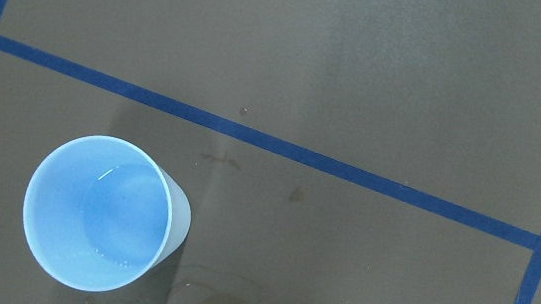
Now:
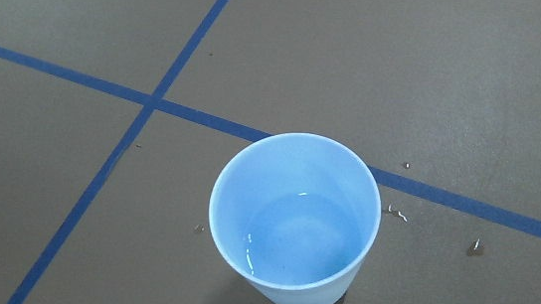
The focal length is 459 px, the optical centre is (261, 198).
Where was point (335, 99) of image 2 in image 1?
[176, 33]
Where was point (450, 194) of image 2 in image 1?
[279, 140]
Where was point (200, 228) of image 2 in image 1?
hidden
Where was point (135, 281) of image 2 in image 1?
[3, 235]
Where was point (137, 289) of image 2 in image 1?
[6, 242]
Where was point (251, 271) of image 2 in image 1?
[97, 231]
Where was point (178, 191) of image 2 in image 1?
[28, 143]
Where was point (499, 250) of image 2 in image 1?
[316, 194]
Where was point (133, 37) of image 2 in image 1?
out of view
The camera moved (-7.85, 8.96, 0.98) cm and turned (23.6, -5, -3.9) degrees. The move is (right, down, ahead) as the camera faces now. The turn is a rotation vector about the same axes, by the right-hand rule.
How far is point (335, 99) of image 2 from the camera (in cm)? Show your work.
Match in image 1: (176, 33)
Lens distortion: small
With the camera's turn undone = (176, 33) rotated by (-23.6, 5, 3.9) degrees = (225, 226)
Shift in y = 226 - 99 = 127 px
Pixels from centre = 226 - 198 = 28 px
Depth = (focal length * move down - pixels from centre * move ahead) / shift = (459 * 8.96 - 28 * 0.98) / 127 = (4112.64 - 27.44) / 127 = 4085.2 / 127 = 32.2 cm
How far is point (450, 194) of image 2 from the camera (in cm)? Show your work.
Match in image 1: (279, 140)
Lens distortion: small
With the camera's turn undone = (279, 140) rotated by (-23.6, 5, 3.9) degrees = (319, 336)
Shift in y = 336 - 194 = 142 px
Pixels from centre = 336 - 198 = 138 px
Depth = (focal length * move down - pixels from centre * move ahead) / shift = (459 * 8.96 - 138 * 0.98) / 142 = (4112.64 - 135.24) / 142 = 3977.4 / 142 = 28.0 cm
